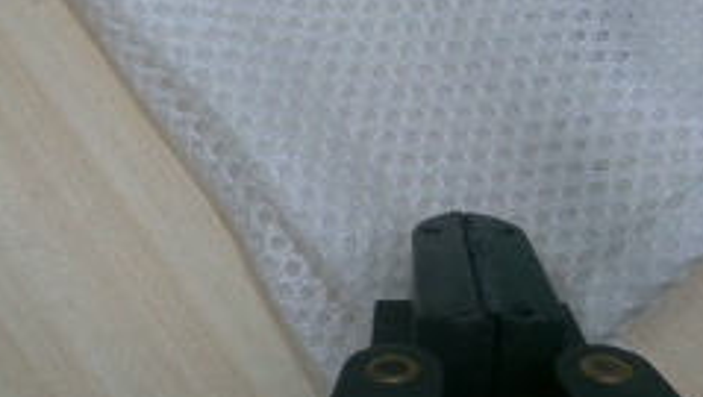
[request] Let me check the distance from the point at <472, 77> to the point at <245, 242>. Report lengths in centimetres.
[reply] It comes to 4.9 centimetres.
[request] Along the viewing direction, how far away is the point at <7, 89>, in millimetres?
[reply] It's roughly 123 millimetres from the lens.
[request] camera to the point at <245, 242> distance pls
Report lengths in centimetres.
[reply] I'd say 11.6 centimetres.
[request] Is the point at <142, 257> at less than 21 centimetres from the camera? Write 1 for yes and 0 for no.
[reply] 1
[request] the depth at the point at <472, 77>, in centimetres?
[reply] It's about 10.9 centimetres away.
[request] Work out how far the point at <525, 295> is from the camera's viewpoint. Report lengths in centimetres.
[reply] 7.3 centimetres from the camera.
